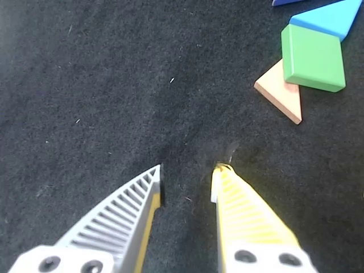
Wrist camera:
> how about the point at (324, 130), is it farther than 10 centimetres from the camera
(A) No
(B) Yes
B
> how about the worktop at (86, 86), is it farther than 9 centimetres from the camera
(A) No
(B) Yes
B
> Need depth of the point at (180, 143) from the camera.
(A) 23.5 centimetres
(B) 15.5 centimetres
B
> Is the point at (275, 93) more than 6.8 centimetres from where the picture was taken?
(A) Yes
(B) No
A
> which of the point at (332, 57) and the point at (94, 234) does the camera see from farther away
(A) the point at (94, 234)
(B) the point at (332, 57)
B
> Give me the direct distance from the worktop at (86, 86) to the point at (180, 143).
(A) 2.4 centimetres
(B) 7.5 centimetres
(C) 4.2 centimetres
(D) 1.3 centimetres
B
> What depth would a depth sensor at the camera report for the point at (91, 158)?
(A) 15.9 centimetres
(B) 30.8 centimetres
A
